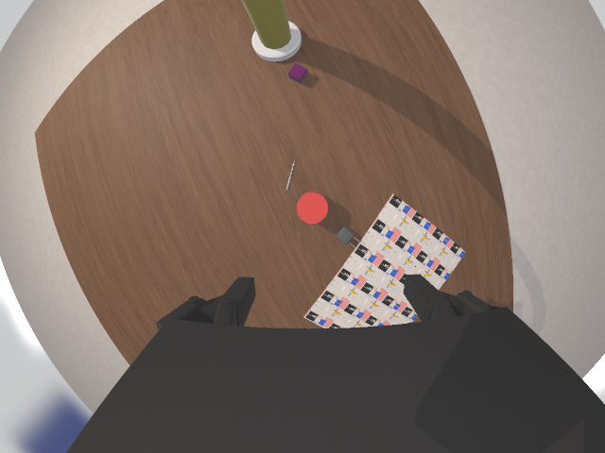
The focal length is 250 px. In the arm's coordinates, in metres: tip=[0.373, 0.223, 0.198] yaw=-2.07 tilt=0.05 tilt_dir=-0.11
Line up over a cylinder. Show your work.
Cylinder: at (312, 207)
Going straight down, the gripper lands at: (320, 211)
Error right in the picture ≈ -0.014 m
Error up in the picture ≈ 0.006 m
Picture right, in the arm's axes = (cos(yaw), sin(yaw)) = (cos(-2.07), sin(-2.07)) = (-0.479, -0.878)
Picture up, in the arm's axes = (-sin(yaw), cos(yaw)) = (0.878, -0.479)
Move = error right × picture right + error up × picture up = -0.014 × (-0.479, -0.878) + 0.006 × (0.878, -0.479) = (0.012, 0.009) m
New position = tip + move = (0.373, 0.223) + (0.012, 0.009) = (0.385, 0.232) m
Distance to move = √(0.012² + 0.009²) = 0.015 m
Lined up before the move (within 0.02 m)? 0.015 < 0.02, so yes
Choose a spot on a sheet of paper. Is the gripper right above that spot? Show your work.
Sheet of paper: at (385, 271)
Going straight down, the gripper lands at: (320, 211)
Error right in the picture ≈ 0.124 m
Error up in the picture ≈ -0.124 m
Picture right, in the arm's axes = (cos(yaw), sin(yaw)) = (cos(-2.07), sin(-2.07)) = (-0.479, -0.878)
Picture up, in the arm's axes = (-sin(yaw), cos(yaw)) = (0.878, -0.479)
Move = error right × picture right + error up × picture up = 0.124 × (-0.479, -0.878) + (-0.124) × (0.878, -0.479) = (-0.168, -0.049) m
New position = tip + move = (0.373, 0.223) + (-0.168, -0.049) = (0.205, 0.174) m
Distance to move = √((-0.168)² + (-0.049)²) = 0.175 m
Lined up (within 0.02 m)? 0.175 ≥ 0.02, so no
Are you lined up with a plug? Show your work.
Plug: at (345, 235)
Going straight down, the gripper lands at: (320, 211)
Error right in the picture ≈ 0.042 m
Error up in the picture ≈ -0.046 m
Picture right, in the arm's axes = (cos(yaw), sin(yaw)) = (cos(-2.07), sin(-2.07)) = (-0.479, -0.878)
Picture up, in the arm's axes = (-sin(yaw), cos(yaw)) = (0.878, -0.479)
Move = error right × picture right + error up × picture up = 0.042 × (-0.479, -0.878) + (-0.046) × (0.878, -0.479) = (-0.061, -0.015) m
New position = tip + move = (0.373, 0.223) + (-0.061, -0.015) = (0.312, 0.208) m
Distance to move = √((-0.061)² + (-0.015)²) = 0.063 m
Lined up (within 0.02 m)? 0.063 ≥ 0.02, so no
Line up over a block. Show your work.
Block: at (298, 73)
Going straight down, the gripper lands at: (320, 211)
Error right in the picture ≈ -0.032 m
Error up in the picture ≈ 0.234 m
Picture right, in the arm's axes = (cos(yaw), sin(yaw)) = (cos(-2.07), sin(-2.07)) = (-0.479, -0.878)
Picture up, in the arm's axes = (-sin(yaw), cos(yaw)) = (0.878, -0.479)
Move = error right × picture right + error up × picture up = -0.032 × (-0.479, -0.878) + 0.234 × (0.878, -0.479) = (0.221, -0.084) m
New position = tip + move = (0.373, 0.223) + (0.221, -0.084) = (0.594, 0.139) m
Distance to move = √(0.221² + (-0.084)²) = 0.236 m
Lined up before the move (within 0.02 m)? 0.236 ≥ 0.02, so no
